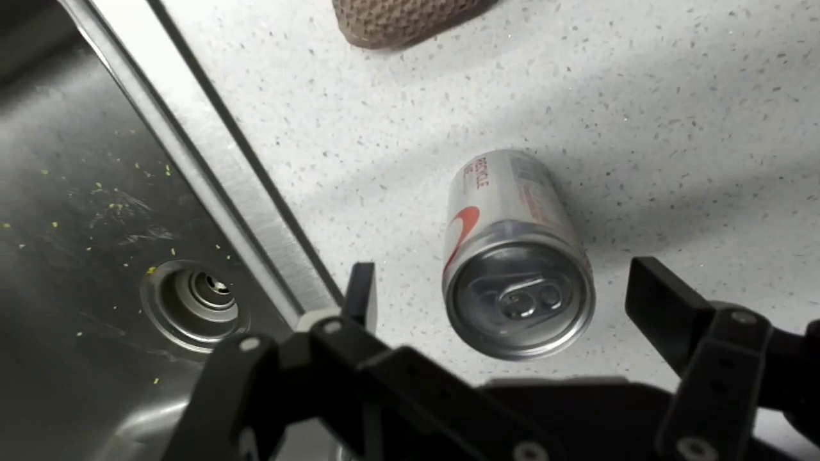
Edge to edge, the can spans 5.3 centimeters.
